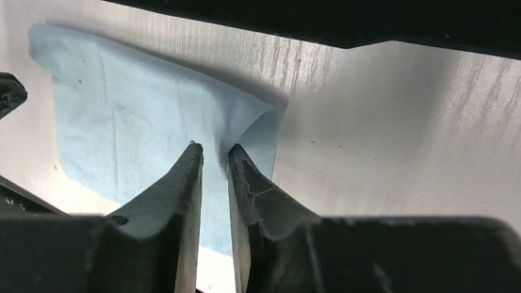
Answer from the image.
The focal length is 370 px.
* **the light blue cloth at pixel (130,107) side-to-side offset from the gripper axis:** left: 4.3 cm
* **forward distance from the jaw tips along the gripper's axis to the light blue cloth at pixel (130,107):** 3.6 cm
